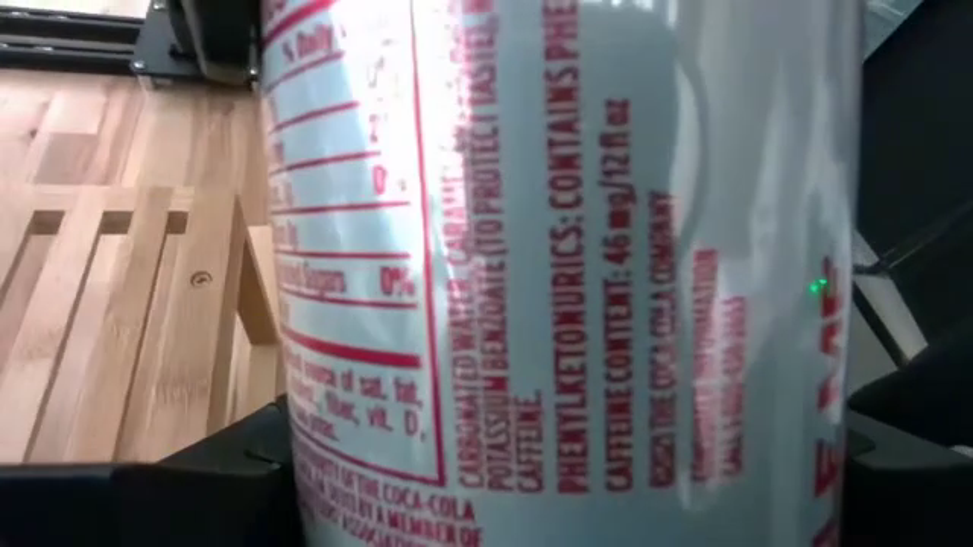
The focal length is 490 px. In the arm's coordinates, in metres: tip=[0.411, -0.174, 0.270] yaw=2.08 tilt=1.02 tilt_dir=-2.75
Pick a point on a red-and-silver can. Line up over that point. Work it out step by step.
Red-and-silver can: pixel (566, 164)
Where the gripper would land: (535, 363)
Offset right in the image ≈ -0.015 m (as if seen from straight overhead; perspective puts the point's pixel right of the landing spot)
Offset up in the image ≈ -0.014 m (as if seen from straight overhead; perspective puts the point's pixel above the landing spot)
Image right, in the arm's axes = (cos(yaw), sin(yaw)) = (cos(2.08), sin(2.08)) = (-0.487, 0.873)
Image up, in the arm's axes = (-sin(yaw), cos(yaw)) = (-0.873, -0.487)
Move = offset right × image right + offset up × image up = -0.015 × (-0.487, 0.873) + (-0.014) × (-0.873, -0.487) = (0.020, -0.006) m
New position = tip + move = (0.411, -0.174) + (0.020, -0.006) = (0.431, -0.180) m
Distance to move = √(0.020² + (-0.006)²) = 0.021 m
Lined up before moving (within 0.02 m)? 0.021 ≥ 0.02, so no
